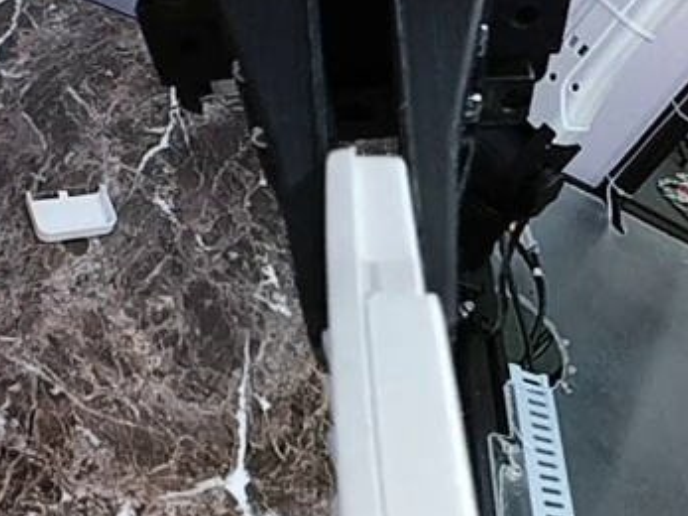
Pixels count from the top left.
Of the spot at pixel (447, 253) and the spot at pixel (177, 481), nearest the camera position is the spot at pixel (447, 253).
The 3D distance between the spot at pixel (240, 419) and the spot at pixel (458, 137) comes to 0.306 m.
For the spot at pixel (458, 137) versus the spot at pixel (240, 419), closer to the camera is the spot at pixel (458, 137).
Between the spot at pixel (514, 445) and the spot at pixel (246, 46), the greater distance from the camera belongs to the spot at pixel (514, 445).
Relative to the camera, the spot at pixel (127, 294) sits at a depth of 0.407 m.
Taking depth into account, the spot at pixel (246, 46) and the spot at pixel (177, 481) are 0.282 m apart.
Straight-line distance, the spot at pixel (447, 253) to the spot at pixel (514, 445): 0.391 m.
